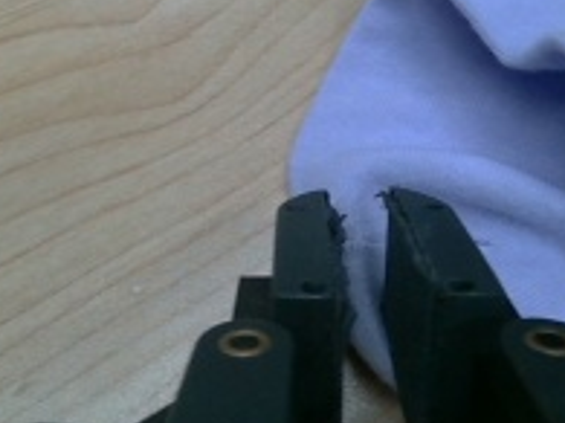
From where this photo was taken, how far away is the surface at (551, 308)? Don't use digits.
Nine centimetres

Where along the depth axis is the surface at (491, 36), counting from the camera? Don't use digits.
Ten centimetres

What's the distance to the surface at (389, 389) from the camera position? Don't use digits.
Nine centimetres

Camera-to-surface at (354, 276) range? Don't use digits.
Nine centimetres

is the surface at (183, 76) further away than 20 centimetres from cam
No

